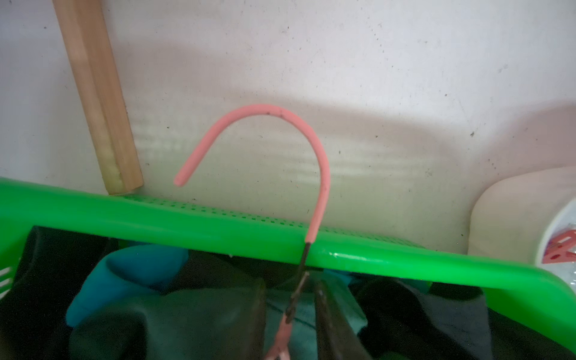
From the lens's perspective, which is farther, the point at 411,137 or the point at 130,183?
the point at 411,137

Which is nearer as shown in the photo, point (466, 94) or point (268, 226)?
point (268, 226)

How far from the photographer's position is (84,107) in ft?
0.441

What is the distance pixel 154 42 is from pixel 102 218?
13.1 centimetres

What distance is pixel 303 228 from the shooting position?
0.303ft

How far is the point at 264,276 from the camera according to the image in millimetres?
105

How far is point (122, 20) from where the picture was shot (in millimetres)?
143

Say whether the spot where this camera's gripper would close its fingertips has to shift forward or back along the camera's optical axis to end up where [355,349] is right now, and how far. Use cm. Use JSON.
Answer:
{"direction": "back", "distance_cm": 3.7}

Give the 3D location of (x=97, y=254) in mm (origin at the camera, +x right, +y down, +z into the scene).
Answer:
(-132, 50, 138)

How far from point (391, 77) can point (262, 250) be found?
0.169 m

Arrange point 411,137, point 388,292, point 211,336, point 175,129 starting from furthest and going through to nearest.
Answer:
point 411,137, point 175,129, point 388,292, point 211,336

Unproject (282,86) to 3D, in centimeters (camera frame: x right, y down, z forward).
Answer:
(-0.6, -6.9, 16.3)

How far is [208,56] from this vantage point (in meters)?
0.153

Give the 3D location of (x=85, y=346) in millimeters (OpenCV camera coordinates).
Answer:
(-108, 84, 106)

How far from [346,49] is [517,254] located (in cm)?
20.0

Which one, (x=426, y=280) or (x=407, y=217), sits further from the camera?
(x=407, y=217)

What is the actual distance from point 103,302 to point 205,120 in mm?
125

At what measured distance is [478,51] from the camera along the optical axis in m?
0.174

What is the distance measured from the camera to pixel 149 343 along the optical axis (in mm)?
87

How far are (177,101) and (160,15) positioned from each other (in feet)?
0.181

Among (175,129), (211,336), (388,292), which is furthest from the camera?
(175,129)

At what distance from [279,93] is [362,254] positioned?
127mm

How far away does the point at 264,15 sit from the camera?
151 mm

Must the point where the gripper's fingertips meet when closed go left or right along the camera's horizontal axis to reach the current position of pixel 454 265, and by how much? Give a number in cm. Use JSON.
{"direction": "right", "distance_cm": 8.3}

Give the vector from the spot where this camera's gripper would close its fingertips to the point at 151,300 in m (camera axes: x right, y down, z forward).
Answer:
(-0.067, 0.005, 0.002)

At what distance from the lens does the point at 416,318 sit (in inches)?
4.94

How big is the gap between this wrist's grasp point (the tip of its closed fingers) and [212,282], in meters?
0.039
